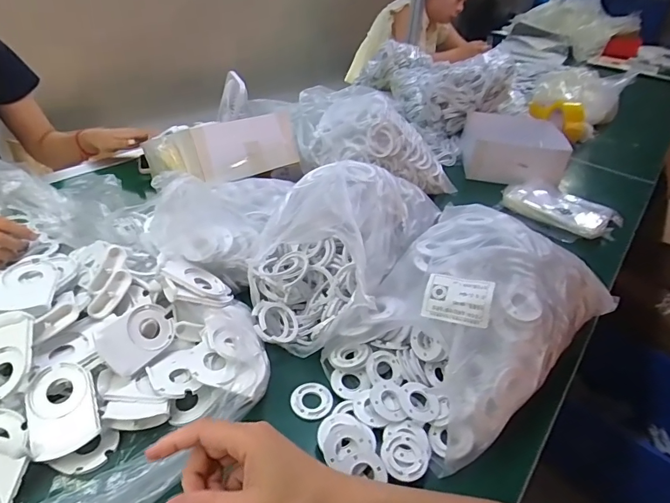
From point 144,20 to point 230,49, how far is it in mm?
493

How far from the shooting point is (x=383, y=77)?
1.198 m

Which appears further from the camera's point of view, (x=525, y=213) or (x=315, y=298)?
(x=525, y=213)

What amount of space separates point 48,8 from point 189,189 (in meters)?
2.432

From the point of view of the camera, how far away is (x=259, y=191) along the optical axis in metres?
0.682

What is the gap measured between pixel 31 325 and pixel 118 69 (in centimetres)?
247.4

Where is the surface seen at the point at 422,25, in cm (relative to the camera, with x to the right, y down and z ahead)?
(34.2, -88.1, 167.6)

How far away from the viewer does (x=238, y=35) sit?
2.253m

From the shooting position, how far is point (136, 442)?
415 mm

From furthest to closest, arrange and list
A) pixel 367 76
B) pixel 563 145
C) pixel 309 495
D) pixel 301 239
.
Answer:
pixel 367 76 > pixel 563 145 > pixel 301 239 > pixel 309 495

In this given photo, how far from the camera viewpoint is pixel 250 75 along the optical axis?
89.84 inches

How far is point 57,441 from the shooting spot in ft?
1.270

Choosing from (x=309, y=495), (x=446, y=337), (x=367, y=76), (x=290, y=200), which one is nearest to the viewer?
(x=309, y=495)

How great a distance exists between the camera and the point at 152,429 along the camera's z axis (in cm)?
42.3

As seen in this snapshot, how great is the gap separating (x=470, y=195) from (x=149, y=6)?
2200 mm

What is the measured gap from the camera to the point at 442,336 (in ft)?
1.493

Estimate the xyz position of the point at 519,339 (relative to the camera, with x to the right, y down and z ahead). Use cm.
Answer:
(18.8, 8.9, 43.8)

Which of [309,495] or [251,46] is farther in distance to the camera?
[251,46]

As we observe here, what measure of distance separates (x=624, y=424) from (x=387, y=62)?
1.294 meters

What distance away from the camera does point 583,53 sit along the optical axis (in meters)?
2.015

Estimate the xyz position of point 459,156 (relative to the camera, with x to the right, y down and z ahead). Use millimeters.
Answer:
(298, -226, 1024)

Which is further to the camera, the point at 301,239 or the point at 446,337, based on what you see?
the point at 301,239

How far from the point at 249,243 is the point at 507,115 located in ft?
2.767
